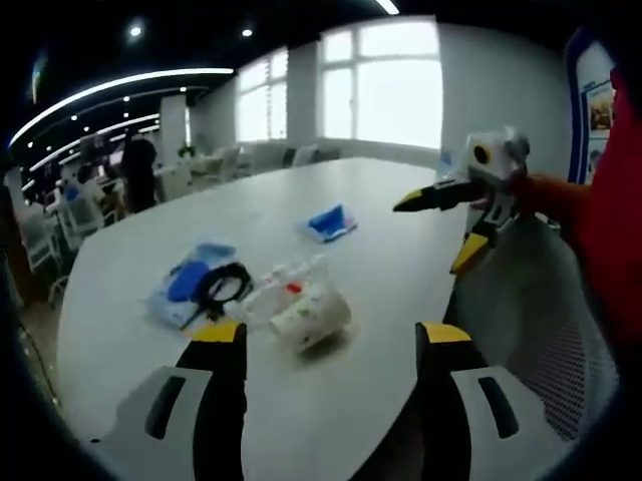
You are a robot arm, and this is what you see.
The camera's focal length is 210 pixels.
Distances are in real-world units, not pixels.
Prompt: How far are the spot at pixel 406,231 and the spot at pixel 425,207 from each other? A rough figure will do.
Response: 28 cm

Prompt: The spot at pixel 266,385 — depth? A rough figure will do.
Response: 19 cm

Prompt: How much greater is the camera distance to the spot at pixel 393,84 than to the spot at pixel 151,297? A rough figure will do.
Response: 171 cm

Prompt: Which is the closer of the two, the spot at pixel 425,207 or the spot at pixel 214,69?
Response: the spot at pixel 425,207

